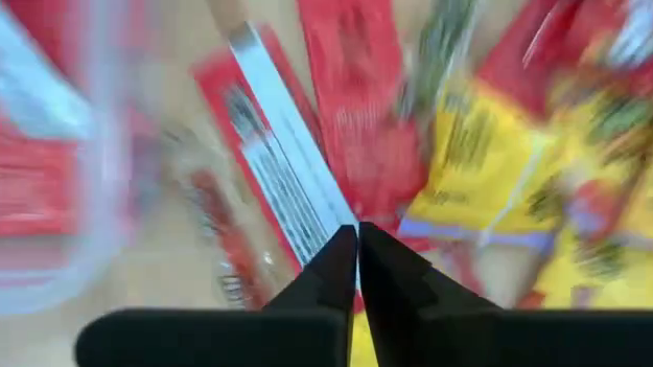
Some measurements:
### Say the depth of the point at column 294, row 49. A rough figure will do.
18 cm

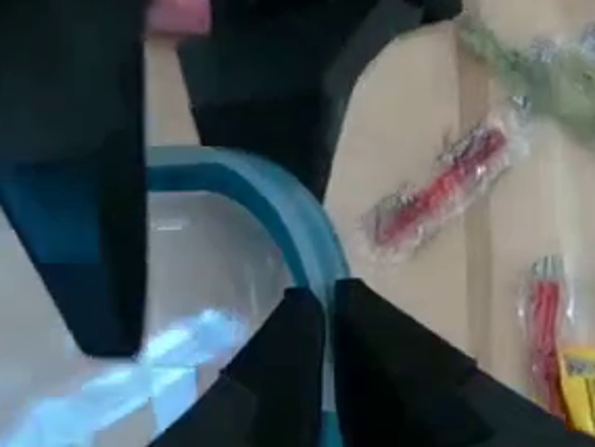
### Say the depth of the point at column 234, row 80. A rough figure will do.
14 cm

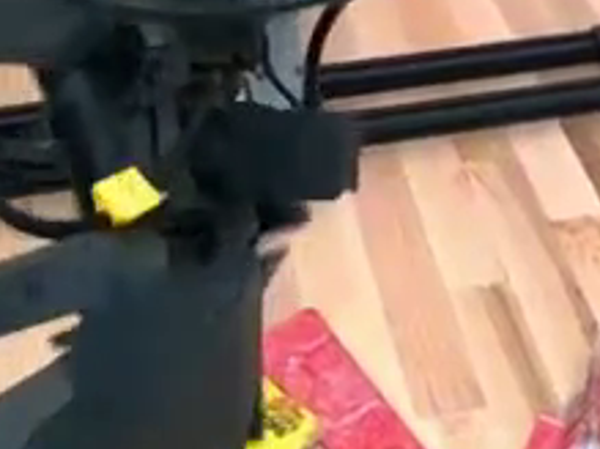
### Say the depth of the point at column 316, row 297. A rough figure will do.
57 cm

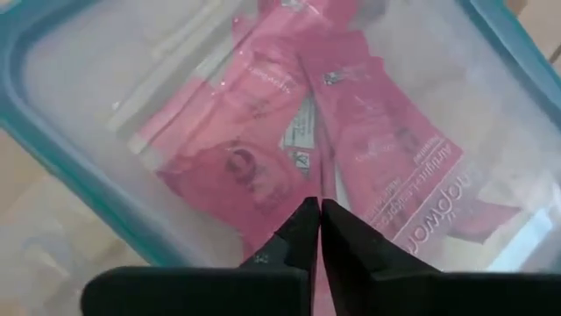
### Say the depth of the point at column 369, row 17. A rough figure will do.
19 cm

